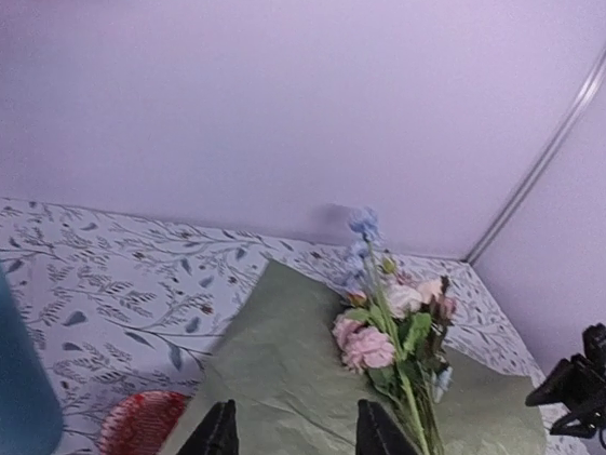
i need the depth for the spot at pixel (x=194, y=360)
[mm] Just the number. 404
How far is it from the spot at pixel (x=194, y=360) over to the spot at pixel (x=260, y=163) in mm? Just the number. 312
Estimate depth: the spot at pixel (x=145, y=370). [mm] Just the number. 363
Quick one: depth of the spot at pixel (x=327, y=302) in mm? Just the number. 578
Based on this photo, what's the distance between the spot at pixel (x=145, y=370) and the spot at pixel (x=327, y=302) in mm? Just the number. 306
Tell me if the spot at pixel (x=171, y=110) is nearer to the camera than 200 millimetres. No
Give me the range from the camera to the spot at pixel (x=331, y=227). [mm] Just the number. 713
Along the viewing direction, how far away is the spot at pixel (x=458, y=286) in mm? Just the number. 802
